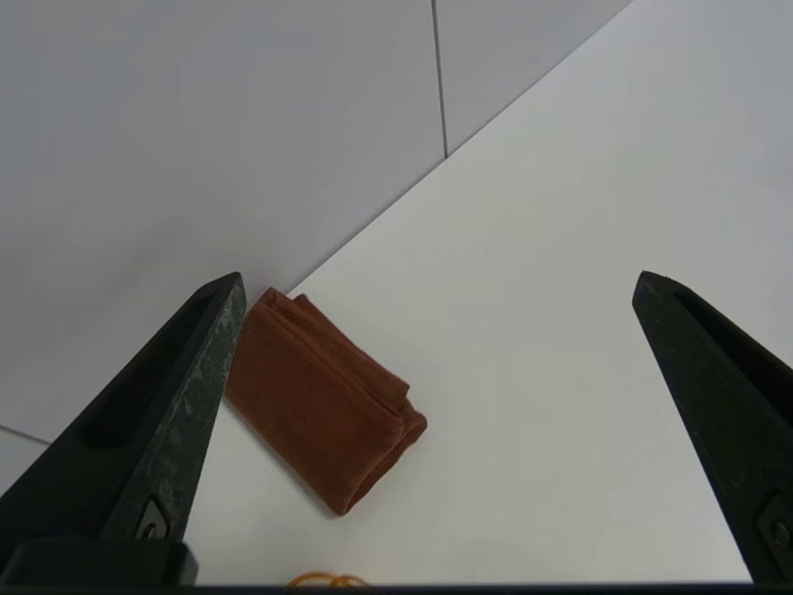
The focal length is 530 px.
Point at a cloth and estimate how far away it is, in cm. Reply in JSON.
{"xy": [317, 406], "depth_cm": 37.5}
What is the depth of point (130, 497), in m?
0.069
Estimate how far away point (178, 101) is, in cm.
28.6
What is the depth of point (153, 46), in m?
0.259
